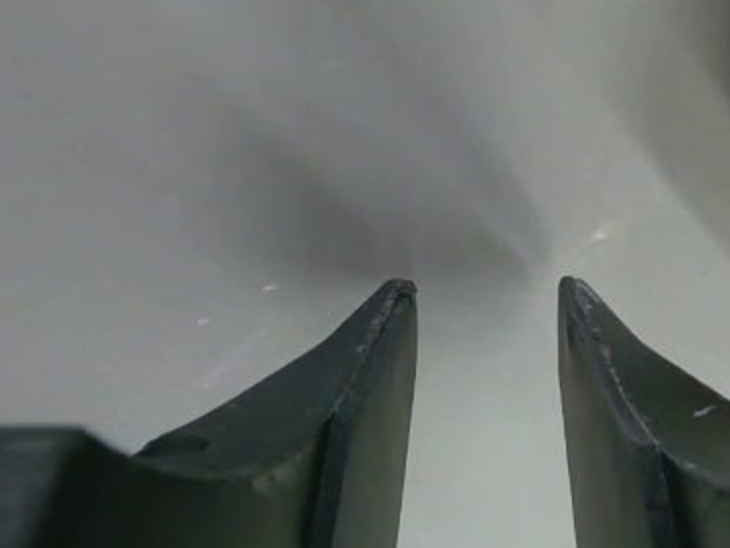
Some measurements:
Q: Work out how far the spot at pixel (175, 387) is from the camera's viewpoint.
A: Approximately 16.6 cm.
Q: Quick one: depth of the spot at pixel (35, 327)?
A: Approximately 15.9 cm.
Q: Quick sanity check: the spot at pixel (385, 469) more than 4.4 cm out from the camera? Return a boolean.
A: true
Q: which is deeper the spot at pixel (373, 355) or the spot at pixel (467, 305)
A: The spot at pixel (467, 305) is further away.
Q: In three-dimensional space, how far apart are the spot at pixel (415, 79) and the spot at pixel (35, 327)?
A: approx 8.6 cm
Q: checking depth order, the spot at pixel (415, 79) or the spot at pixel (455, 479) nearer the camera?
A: The closer one is the spot at pixel (415, 79).
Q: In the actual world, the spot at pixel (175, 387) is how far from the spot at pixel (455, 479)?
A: Best guess: 6.4 cm.
